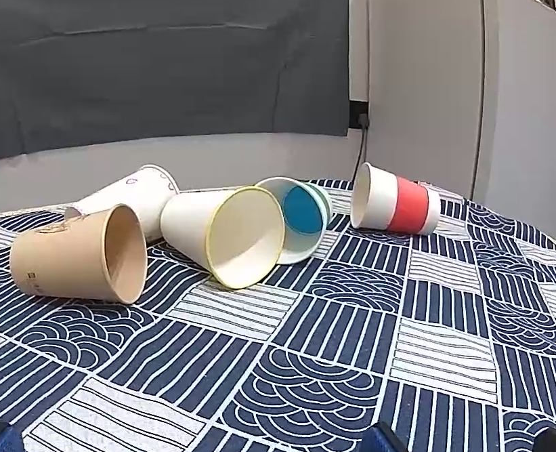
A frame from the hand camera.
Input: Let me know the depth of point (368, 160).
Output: 51.8 inches
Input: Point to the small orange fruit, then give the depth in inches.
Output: No small orange fruit in view, so I can't say.
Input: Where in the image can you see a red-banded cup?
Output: (394, 200)
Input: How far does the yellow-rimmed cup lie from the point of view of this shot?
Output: 12.5 inches
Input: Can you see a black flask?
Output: no
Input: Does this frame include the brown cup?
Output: yes
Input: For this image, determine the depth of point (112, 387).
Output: 7.7 inches
